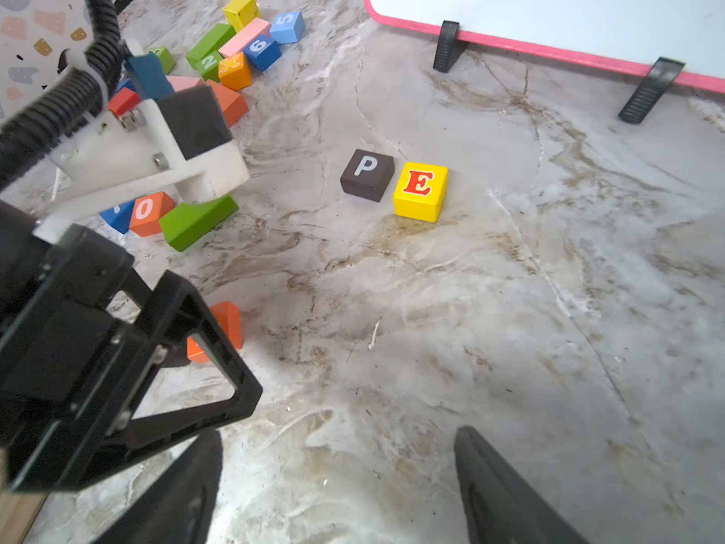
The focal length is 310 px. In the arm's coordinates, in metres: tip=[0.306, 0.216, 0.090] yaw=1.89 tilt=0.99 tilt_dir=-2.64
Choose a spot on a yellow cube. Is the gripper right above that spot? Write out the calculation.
Yellow cube: pixel (419, 195)
Going straight down, the gripper lands at: (378, 447)
Error right in the picture ≈ 0.037 m
Error up in the picture ≈ 0.130 m
Picture right, in the arm's axes = (cos(yaw), sin(yaw)) = (cos(1.89), sin(1.89)) = (-0.314, 0.949)
Picture up, in the arm's axes = (-sin(yaw), cos(yaw)) = (-0.949, -0.314)
Move = error right * picture right + error up * picture up = 0.037 * (-0.314, 0.949) + 0.130 * (-0.949, -0.314) = (-0.135, -0.006) m
Target = tip + move = (0.306, 0.216) + (-0.135, -0.006) = (0.171, 0.210) m
Length of the move = sqrt((-0.135)^2 + (-0.006)^2) = 0.135 m
Lined up (within 0.02 m)? 0.135 >= 0.02, so no
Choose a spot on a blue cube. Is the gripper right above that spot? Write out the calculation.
Blue cube: pixel (286, 31)
Going straight down, the gripper lands at: (378, 447)
Error right in the picture ≈ -0.074 m
Error up in the picture ≈ 0.368 m
Picture right, in the arm's axes = (cos(yaw), sin(yaw)) = (cos(1.89), sin(1.89)) = (-0.314, 0.949)
Picture up, in the arm's axes = (-sin(yaw), cos(yaw)) = (-0.949, -0.314)
Move = error right * picture right + error up * picture up = -0.074 * (-0.314, 0.949) + 0.368 * (-0.949, -0.314) = (-0.326, -0.186) m
Target = tip + move = (0.306, 0.216) + (-0.326, -0.186) = (-0.020, 0.030) m
Length of the move = sqrt((-0.326)^2 + (-0.186)^2) = 0.375 m
Lined up (within 0.02 m)? 0.375 >= 0.02, so no
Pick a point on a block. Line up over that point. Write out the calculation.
Block: pixel (367, 174)
Going straight down, the gripper lands at: (378, 447)
Error right in the picture ≈ 0.005 m (measured in the arm's xy plane; from this camera angle, the point appears left of the landing spot)
Error up in the picture ≈ 0.158 m
Picture right, in the arm's axes = (cos(yaw), sin(yaw)) = (cos(1.89), sin(1.89)) = (-0.314, 0.949)
Picture up, in the arm's axes = (-sin(yaw), cos(yaw)) = (-0.949, -0.314)
Move = error right * picture right + error up * picture up = 0.005 * (-0.314, 0.949) + 0.158 * (-0.949, -0.314) = (-0.152, -0.045) m
Target = tip + move = (0.306, 0.216) + (-0.152, -0.045) = (0.154, 0.171) m
Length of the move = sqrt((-0.152)^2 + (-0.045)^2) = 0.159 m
Lined up before the move (within 0.02 m)? 0.159 >= 0.02, so no
